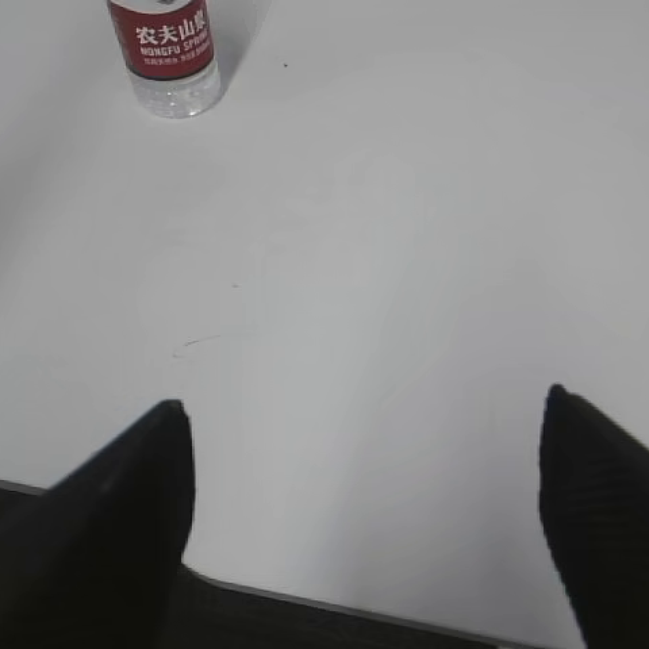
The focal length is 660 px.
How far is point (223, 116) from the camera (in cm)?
50.4
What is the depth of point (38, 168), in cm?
46.7
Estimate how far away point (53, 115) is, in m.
0.500
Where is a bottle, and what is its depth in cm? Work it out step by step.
Position in the image: (169, 53)
Edges: (125, 62), (214, 47)
Apparent size = sqrt((214 - 125)^2 + (62 - 47)^2) = 90 px
True size: about 6.3 cm
Depth = focal length * true size / apparent size = 660 * 6.3 / 90 = 46.2 cm
